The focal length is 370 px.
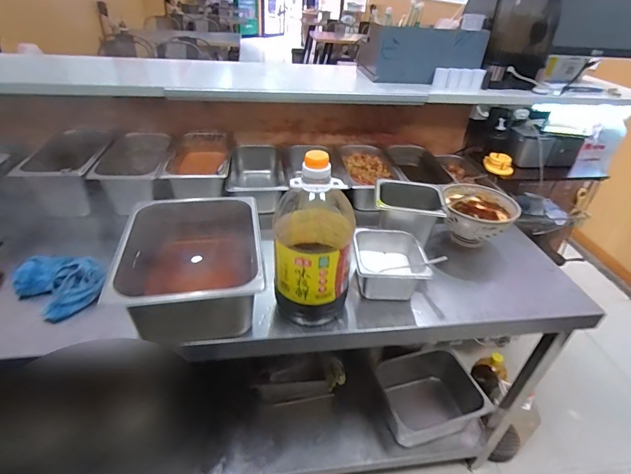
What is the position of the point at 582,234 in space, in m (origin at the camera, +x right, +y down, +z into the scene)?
(1.743, -0.019, 2.425)

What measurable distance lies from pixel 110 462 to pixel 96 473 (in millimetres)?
40

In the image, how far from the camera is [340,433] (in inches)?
48.39

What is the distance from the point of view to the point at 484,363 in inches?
53.60

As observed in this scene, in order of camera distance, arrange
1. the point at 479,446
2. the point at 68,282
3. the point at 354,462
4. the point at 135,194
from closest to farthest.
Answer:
the point at 68,282 → the point at 135,194 → the point at 354,462 → the point at 479,446

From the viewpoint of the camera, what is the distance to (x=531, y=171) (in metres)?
1.236

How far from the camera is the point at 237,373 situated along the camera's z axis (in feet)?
4.317

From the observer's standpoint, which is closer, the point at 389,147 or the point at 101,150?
the point at 101,150

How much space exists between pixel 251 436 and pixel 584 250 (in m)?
2.357

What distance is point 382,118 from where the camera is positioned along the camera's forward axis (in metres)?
1.305

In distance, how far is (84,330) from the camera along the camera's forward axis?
2.294 feet

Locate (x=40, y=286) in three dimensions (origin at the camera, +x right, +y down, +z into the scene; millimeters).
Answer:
(-570, 102, 769)

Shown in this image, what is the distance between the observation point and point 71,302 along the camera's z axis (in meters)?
0.745

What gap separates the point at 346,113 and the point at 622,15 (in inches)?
36.73

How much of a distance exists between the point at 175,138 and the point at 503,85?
3.636ft

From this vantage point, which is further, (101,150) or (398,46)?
(398,46)

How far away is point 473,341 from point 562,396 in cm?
90.1

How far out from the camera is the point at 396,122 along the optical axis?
131.8 cm

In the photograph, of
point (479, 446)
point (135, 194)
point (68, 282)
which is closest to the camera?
point (68, 282)

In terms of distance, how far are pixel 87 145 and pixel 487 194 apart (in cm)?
111.2

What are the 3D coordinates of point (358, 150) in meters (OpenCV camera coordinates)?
(0.153, -0.304, 1.311)

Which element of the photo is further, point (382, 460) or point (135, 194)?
point (382, 460)

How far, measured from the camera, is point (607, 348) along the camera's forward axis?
197.5 cm
